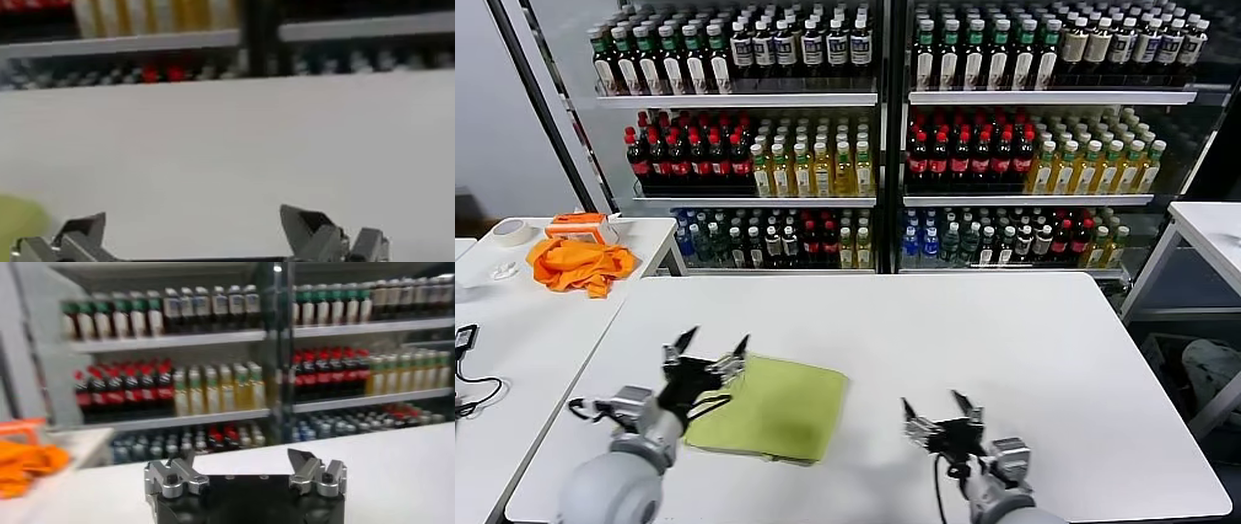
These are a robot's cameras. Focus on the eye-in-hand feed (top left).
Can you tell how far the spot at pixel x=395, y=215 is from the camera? 0.366 m.
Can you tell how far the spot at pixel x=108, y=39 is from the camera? 1.150 m.
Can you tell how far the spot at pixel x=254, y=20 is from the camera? 1.005 m.
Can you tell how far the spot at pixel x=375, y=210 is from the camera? 0.374 m.
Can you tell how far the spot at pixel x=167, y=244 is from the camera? 0.357 m.
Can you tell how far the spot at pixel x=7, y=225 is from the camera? 0.385 m.
